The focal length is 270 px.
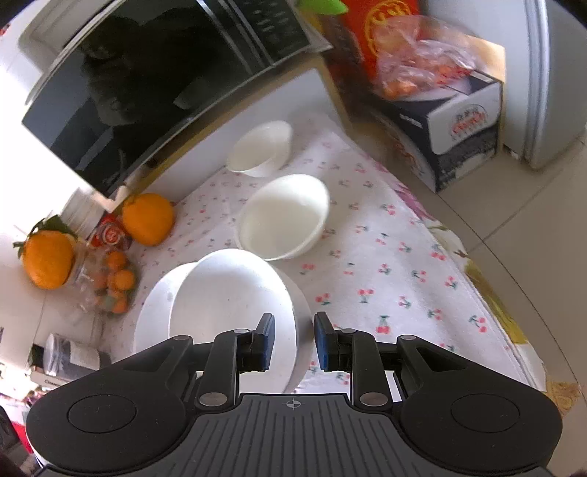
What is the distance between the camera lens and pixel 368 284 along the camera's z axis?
254 millimetres

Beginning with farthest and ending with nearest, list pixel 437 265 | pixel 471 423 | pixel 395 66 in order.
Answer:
pixel 395 66 → pixel 437 265 → pixel 471 423

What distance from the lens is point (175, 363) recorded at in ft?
0.23

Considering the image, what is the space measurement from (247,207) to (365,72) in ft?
1.55

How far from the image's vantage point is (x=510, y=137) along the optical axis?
0.49 m

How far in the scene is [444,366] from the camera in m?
0.07

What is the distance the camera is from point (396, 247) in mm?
257

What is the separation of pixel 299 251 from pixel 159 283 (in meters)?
0.19

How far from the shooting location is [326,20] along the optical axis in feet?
1.46

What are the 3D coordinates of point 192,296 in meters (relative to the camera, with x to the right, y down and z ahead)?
(-0.069, 0.029, 0.173)

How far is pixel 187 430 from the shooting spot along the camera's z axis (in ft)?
0.15

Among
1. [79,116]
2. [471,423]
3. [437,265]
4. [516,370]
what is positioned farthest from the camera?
[79,116]

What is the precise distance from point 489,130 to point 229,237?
0.63 m

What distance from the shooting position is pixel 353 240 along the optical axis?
28.5 cm

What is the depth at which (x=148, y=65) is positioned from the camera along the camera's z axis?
282mm

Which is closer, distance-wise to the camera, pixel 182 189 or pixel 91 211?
pixel 91 211

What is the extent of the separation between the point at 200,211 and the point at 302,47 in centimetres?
31.8

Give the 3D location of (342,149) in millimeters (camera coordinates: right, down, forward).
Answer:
(65, -143, 355)

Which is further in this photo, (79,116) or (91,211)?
(91,211)

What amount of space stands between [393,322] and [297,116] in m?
0.41

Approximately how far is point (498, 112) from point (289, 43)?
1.662 feet

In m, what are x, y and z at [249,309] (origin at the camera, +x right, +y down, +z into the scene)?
(-0.030, 0.038, 0.178)

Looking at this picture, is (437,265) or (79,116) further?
(79,116)
